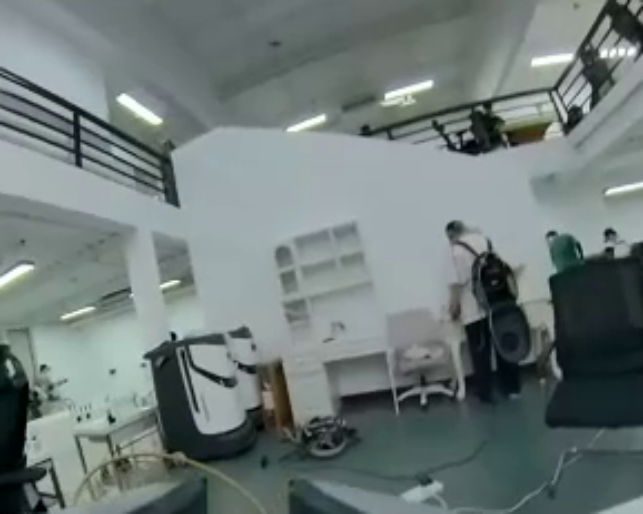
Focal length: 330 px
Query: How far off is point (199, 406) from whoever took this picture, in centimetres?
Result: It's roughly 243.2 centimetres from the lens.
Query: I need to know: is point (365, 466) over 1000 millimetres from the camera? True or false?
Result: true
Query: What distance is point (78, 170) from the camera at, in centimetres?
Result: 260.2 centimetres or so.
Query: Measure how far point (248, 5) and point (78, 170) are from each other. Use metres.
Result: Close to 4.282 metres.
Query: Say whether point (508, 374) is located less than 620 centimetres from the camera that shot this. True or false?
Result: true
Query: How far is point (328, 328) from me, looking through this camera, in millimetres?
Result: It's roughly 3520 millimetres from the lens.
